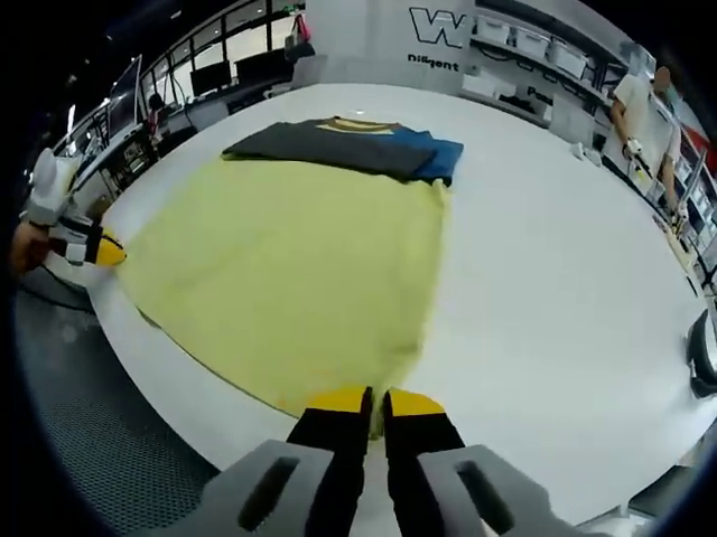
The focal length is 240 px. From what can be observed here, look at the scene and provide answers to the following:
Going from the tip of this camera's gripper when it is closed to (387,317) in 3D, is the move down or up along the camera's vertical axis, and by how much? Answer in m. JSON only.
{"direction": "up", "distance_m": 0.033}

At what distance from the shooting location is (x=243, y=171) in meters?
0.26

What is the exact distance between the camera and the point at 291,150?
277 millimetres

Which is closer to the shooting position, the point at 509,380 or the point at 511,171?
the point at 509,380

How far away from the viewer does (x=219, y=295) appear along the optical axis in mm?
148

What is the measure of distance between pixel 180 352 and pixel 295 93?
97.5 cm

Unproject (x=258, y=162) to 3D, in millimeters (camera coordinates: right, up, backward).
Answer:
(-157, 163, -270)

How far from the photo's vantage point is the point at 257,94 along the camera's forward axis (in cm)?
150.1

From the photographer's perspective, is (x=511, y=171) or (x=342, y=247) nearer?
(x=342, y=247)

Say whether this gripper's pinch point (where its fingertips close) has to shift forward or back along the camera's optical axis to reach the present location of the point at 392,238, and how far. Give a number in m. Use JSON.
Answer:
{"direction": "forward", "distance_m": 0.056}

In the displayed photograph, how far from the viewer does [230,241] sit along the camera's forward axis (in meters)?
0.18

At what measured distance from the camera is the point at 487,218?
0.21m

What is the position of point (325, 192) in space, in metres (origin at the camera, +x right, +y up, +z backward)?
(-0.046, 0.087, -0.221)

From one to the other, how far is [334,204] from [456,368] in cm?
17.1

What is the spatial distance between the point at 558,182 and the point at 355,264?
406 millimetres

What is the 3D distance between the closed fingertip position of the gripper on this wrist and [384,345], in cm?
1.9

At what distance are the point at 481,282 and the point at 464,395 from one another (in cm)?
8.4

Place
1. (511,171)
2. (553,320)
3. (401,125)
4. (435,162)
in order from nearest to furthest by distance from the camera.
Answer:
(553,320) → (435,162) → (511,171) → (401,125)

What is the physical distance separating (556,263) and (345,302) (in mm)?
201

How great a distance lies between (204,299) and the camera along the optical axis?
0.14 metres

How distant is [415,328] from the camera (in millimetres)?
139

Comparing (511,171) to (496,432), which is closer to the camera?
(496,432)

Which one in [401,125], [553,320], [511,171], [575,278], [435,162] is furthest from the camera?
[401,125]

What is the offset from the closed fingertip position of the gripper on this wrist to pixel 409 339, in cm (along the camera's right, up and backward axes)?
(1.1, 2.0, -0.7)

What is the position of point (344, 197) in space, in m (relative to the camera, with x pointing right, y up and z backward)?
(-0.026, 0.079, -0.216)

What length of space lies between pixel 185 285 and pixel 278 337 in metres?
0.10

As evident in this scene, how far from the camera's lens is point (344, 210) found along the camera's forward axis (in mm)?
204
